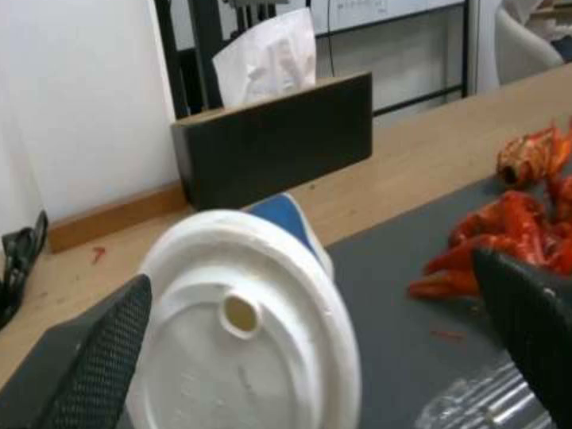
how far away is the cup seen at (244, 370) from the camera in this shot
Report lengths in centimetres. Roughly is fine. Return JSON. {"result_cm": 12}
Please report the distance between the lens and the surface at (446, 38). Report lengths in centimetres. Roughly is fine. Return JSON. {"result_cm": 307}
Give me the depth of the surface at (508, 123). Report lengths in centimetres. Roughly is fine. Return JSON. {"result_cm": 50}
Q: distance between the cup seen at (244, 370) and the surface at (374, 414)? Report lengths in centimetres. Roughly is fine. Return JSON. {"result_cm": 9}
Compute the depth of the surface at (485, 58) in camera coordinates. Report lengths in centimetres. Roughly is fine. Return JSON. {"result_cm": 288}
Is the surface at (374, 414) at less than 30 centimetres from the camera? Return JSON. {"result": true}
